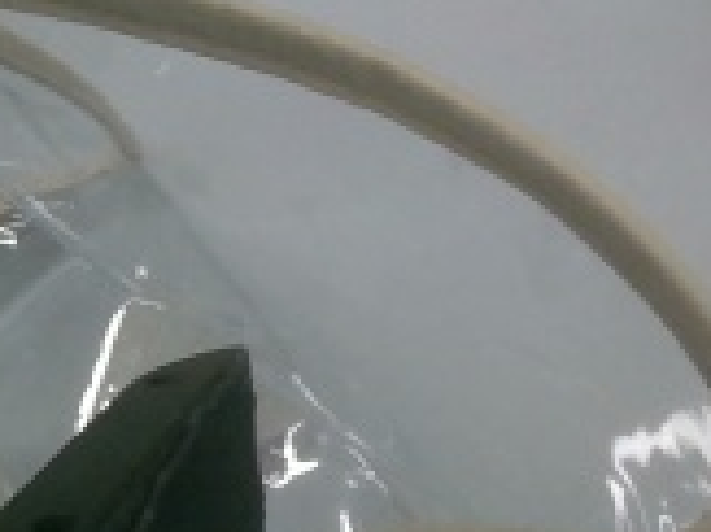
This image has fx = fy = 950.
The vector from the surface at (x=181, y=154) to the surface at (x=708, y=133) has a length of 22.9 centimetres.
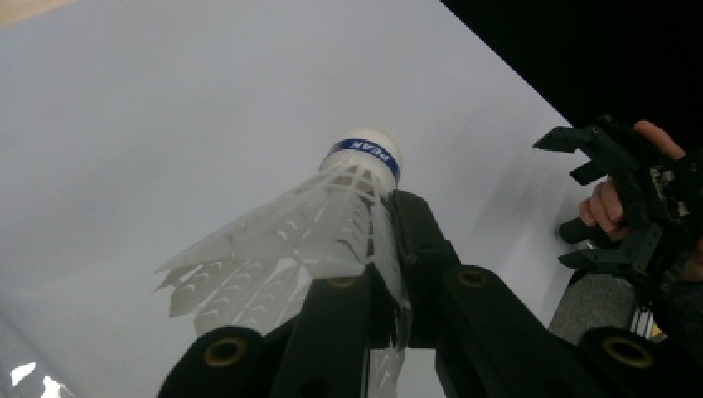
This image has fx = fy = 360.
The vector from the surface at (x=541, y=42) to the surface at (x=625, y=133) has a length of 28.0 centimetres.
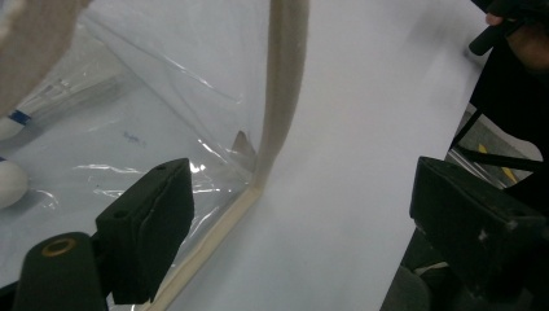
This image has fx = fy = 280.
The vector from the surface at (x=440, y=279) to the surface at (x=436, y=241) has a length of 39.0 centimetres.
